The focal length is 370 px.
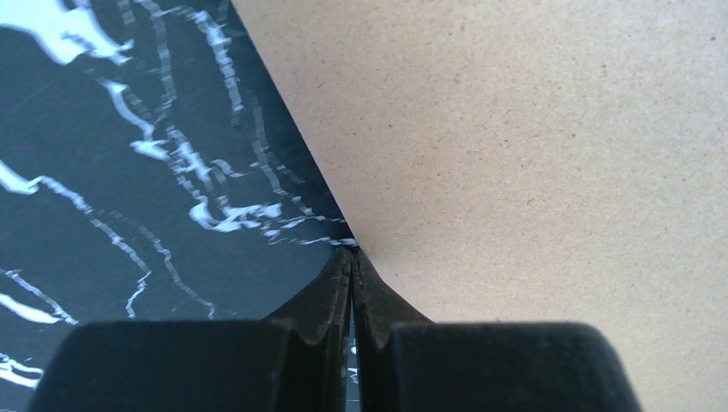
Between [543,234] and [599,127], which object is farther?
[543,234]

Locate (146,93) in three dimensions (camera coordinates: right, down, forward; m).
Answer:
(-0.060, -0.033, 0.104)

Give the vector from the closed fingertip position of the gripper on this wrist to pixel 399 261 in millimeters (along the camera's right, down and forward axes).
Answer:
(20, 3, 2)

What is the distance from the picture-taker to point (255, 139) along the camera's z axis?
115 mm

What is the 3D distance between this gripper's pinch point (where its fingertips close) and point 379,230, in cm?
1.7

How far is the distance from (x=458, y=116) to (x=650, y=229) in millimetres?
102

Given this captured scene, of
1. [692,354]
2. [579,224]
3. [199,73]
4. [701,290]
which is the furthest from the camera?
[692,354]

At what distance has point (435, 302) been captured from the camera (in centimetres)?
17.0

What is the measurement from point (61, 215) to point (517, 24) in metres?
0.157

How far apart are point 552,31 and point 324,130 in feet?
0.227

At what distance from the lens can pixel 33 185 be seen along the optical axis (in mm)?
120

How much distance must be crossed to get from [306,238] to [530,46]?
0.315 feet

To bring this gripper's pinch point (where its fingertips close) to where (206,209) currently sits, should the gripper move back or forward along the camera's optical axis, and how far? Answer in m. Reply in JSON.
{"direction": "back", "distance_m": 0.020}

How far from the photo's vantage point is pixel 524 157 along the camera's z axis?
0.408ft

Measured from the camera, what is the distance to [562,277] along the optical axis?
0.164 meters

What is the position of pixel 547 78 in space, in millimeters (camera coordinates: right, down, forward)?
(56, -39, 108)

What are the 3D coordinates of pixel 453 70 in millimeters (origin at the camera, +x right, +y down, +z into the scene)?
(27, -39, 104)

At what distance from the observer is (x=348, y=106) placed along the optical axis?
10.9cm

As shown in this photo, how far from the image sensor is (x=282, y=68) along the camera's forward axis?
101 mm

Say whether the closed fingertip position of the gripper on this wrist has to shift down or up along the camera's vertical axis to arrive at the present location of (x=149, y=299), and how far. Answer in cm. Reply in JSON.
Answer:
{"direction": "down", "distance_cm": 2.0}

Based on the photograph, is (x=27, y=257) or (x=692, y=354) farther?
(x=692, y=354)

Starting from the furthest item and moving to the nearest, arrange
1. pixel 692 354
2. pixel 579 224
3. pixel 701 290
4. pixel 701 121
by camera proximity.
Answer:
pixel 692 354 > pixel 701 290 > pixel 579 224 > pixel 701 121

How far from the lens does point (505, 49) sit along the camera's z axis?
0.335ft

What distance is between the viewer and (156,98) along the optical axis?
10.5 cm

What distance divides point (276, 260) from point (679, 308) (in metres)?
0.193

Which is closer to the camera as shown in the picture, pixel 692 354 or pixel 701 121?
pixel 701 121

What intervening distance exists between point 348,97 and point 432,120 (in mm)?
27
